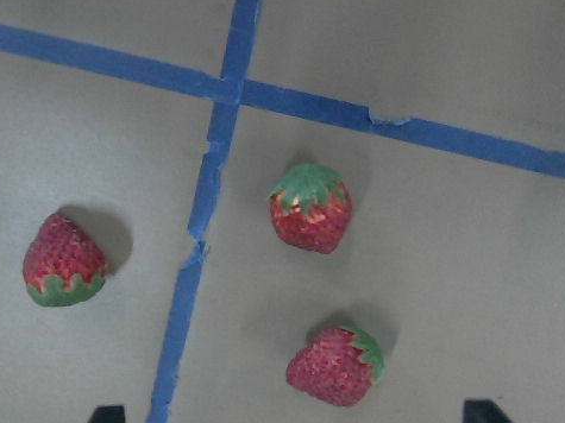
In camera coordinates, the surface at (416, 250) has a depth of 0.232 metres.
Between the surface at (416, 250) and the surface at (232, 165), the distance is 0.084 metres.
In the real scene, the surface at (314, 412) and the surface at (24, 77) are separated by 0.190 metres, point to point.
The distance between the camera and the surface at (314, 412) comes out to 0.256 metres.
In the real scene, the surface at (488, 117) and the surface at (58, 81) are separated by 0.164 metres, point to point.
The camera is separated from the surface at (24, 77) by 0.205 metres.
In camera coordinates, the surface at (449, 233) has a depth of 0.230 metres.
